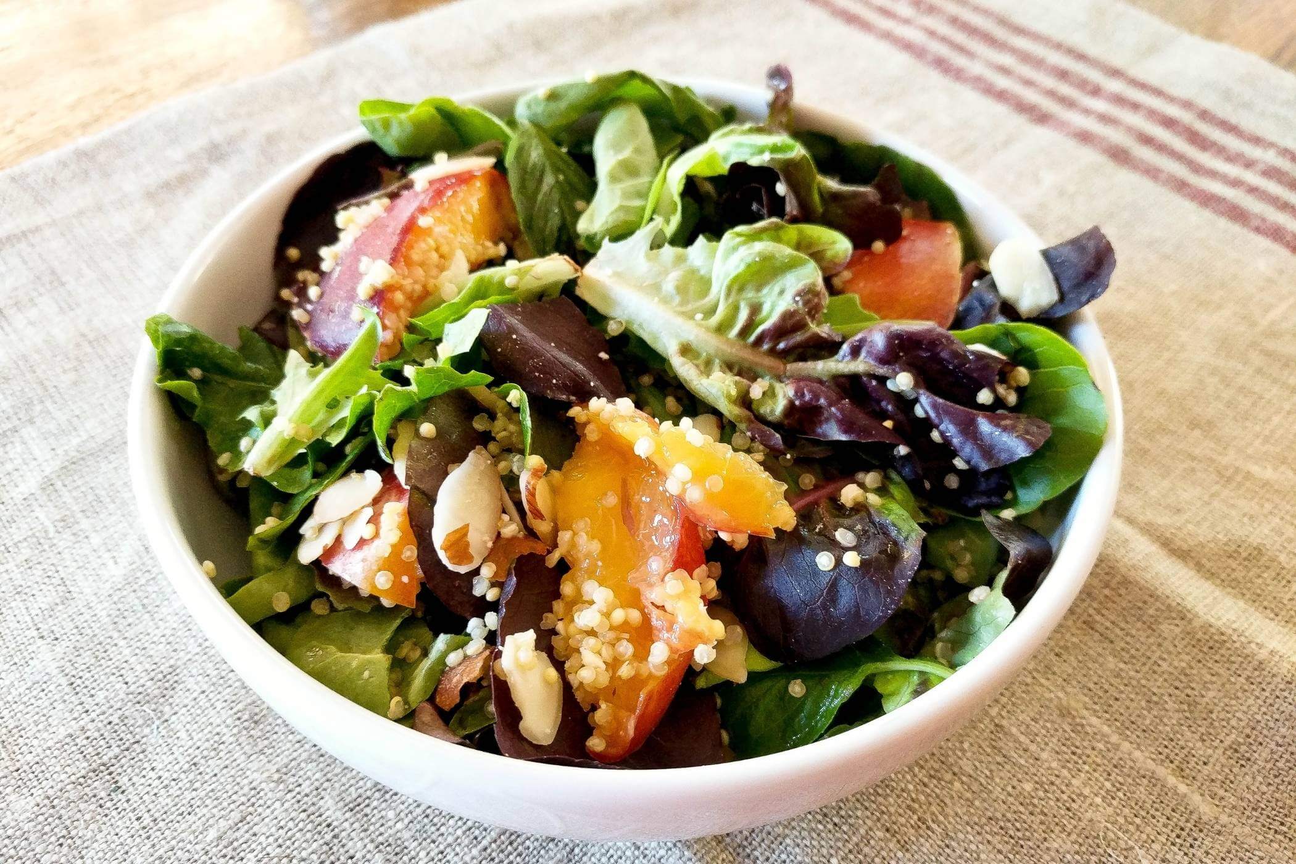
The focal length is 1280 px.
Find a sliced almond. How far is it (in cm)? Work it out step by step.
Pixel: (467, 512)
Edges: (455, 571), (481, 447)
Span in pixels = √((481 - 455)² + (571 - 447)²) = 127 px
True span ≈ 2.0 cm
Depth = focal length · true span / span in pixels = 1280 · 2.0 / 127 = 20.2 cm
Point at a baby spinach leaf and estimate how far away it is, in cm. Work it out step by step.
Pixel: (810, 711)
Edges: (727, 729), (940, 664)
Span in pixels = √((940 - 727)² + (729 - 664)²) = 223 px
True span ≈ 3.6 cm
Depth = focal length · true span / span in pixels = 1280 · 3.6 / 223 = 20.7 cm
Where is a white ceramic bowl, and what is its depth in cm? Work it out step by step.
Pixel: (556, 788)
Edges: (136, 485), (1015, 671)
Span in pixels = √((1015 - 136)² + (671 - 485)²) = 898 px
True span ≈ 13.4 cm
Depth = focal length · true span / span in pixels = 1280 · 13.4 / 898 = 19.1 cm
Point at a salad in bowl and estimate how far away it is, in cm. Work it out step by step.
Pixel: (639, 424)
Edges: (179, 411), (1106, 424)
Span in pixels = √((1106 - 179)² + (424 - 411)²) = 927 px
True span ≈ 15.9 cm
Depth = focal length · true span / span in pixels = 1280 · 15.9 / 927 = 22.0 cm
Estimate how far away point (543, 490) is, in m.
0.206
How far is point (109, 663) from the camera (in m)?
0.238
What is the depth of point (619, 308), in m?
0.232
